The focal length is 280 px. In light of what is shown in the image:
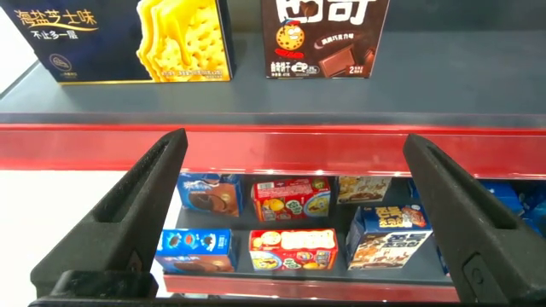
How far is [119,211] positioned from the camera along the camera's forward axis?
0.083m

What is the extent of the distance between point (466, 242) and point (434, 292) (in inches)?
18.82

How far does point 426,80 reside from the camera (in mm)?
229

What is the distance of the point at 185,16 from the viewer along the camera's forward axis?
201mm

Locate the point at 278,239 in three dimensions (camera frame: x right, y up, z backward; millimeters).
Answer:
(10, -132, -448)

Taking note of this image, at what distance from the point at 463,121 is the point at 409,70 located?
6.4cm

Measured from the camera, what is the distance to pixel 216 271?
474 millimetres

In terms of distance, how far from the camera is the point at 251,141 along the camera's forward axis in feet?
0.661

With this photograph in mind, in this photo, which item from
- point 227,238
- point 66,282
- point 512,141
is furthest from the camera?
point 227,238

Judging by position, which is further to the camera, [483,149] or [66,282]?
[483,149]

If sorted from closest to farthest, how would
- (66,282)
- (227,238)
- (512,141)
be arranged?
(66,282)
(512,141)
(227,238)

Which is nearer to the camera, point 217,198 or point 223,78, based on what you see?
point 223,78

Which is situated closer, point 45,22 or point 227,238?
point 45,22

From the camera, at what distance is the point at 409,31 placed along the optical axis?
0.894 feet

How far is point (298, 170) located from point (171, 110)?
0.107 meters

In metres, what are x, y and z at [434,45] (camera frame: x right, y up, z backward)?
(0.152, 0.105, -0.259)

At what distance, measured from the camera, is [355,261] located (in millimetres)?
458

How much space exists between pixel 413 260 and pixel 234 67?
45.0 cm

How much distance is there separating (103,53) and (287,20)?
0.146 m

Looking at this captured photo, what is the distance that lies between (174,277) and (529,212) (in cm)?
62.4

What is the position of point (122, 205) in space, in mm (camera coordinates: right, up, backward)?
(-46, -15, -85)

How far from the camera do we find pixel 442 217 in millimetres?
98

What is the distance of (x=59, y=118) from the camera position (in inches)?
8.44
